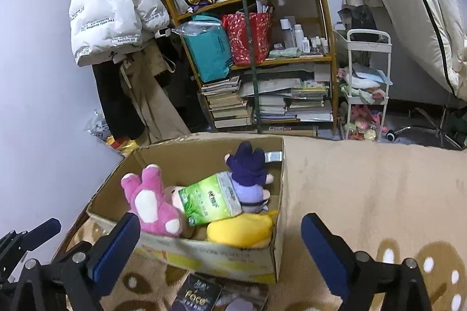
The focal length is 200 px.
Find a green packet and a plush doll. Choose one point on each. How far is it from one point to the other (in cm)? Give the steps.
Green packet: at (208, 201), depth ≈ 22.7 cm
Plush doll: at (249, 176), depth ≈ 23.6 cm
Offset across the image ≈ 5.6 cm
Depth offset = 23.6 - 22.7 = 0.9 cm
Total distance = √(offset across the image² + depth offset²) = √(5.6² + 0.9²) = 5.7 cm
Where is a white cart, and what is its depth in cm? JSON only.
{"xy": [354, 46], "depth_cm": 51.2}
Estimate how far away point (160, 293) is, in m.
0.222
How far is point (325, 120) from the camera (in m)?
0.900
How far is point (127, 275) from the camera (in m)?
0.254
